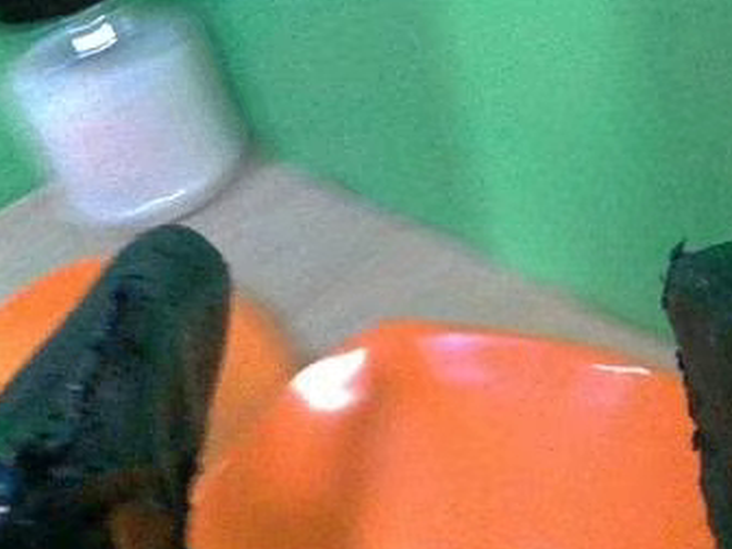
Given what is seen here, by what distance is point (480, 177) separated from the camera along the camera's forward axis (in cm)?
38.2

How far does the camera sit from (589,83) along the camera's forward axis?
29.7 cm

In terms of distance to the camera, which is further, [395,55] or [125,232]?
[125,232]

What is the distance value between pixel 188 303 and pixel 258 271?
0.367 metres

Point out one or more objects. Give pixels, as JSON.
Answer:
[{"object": "bowl", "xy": [554, 473]}]

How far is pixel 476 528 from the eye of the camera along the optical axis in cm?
30.6

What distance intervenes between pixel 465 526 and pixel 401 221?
0.177 metres

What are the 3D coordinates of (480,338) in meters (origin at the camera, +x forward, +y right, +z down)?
(0.308, 0.040, 0.022)

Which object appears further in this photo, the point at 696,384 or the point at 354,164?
the point at 354,164

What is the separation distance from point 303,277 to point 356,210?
50mm

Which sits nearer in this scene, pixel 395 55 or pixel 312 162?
pixel 395 55

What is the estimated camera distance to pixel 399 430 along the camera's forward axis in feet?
1.035

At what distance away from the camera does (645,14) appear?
261 millimetres

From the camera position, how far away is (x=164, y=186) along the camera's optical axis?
50.3 centimetres

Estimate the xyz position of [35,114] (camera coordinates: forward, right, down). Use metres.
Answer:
(0.484, -0.183, -0.089)

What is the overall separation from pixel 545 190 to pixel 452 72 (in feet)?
0.199

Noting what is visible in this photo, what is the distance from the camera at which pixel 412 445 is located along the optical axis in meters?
0.315

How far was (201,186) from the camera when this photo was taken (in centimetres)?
50.9
